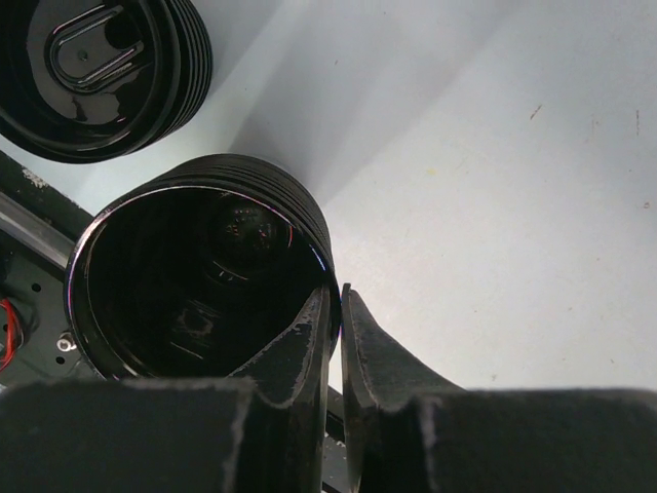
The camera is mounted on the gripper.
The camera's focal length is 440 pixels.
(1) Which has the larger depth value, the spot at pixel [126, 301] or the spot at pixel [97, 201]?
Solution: The spot at pixel [97, 201]
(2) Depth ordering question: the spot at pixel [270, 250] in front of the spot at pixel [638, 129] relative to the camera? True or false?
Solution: True
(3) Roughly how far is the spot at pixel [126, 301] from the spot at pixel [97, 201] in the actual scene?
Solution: 15 cm
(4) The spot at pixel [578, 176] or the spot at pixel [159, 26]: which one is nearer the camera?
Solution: The spot at pixel [159, 26]
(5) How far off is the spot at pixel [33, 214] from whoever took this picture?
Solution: 30 cm
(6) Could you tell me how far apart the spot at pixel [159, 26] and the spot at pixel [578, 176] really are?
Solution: 26 cm
